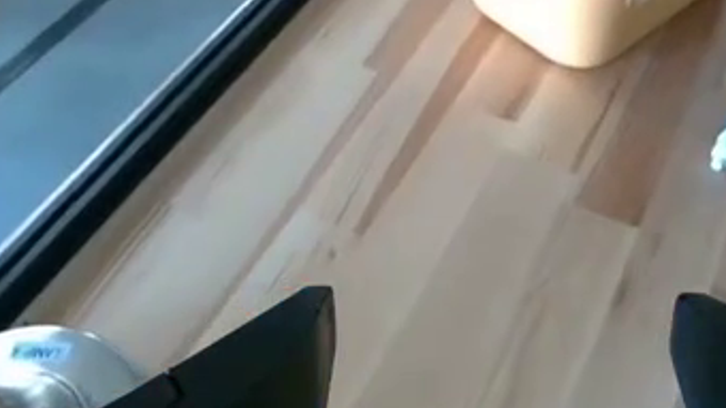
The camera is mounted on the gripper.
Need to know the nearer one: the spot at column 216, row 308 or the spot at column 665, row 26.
the spot at column 216, row 308
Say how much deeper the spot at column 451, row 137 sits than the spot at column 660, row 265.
7.4 cm
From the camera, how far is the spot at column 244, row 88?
46.9 cm
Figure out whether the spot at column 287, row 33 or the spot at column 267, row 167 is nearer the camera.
the spot at column 267, row 167
